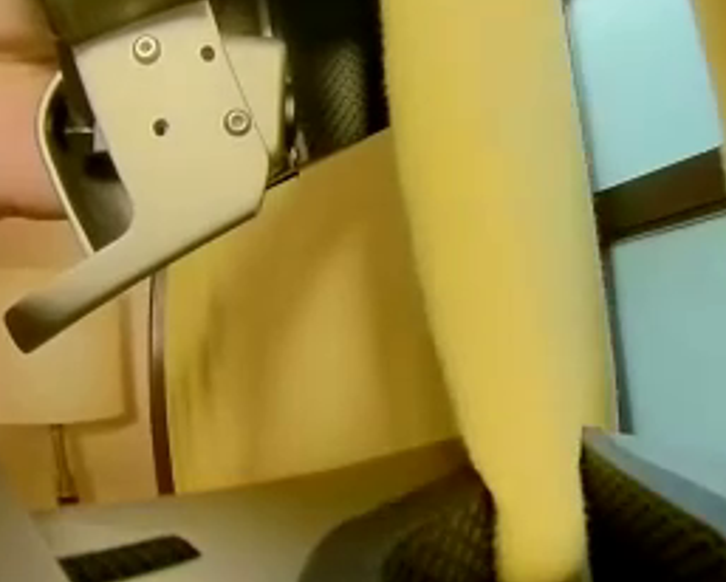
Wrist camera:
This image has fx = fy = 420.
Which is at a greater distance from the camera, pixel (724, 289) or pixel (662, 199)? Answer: pixel (662, 199)
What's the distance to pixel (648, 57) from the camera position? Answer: about 23.1 cm
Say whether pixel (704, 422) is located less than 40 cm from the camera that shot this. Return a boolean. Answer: true
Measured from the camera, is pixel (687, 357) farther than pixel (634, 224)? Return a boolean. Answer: false
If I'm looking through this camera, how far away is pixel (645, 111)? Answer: about 23.8 cm
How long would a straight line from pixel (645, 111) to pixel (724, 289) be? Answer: about 14.5 cm
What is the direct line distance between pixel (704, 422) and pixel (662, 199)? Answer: about 15.7 cm
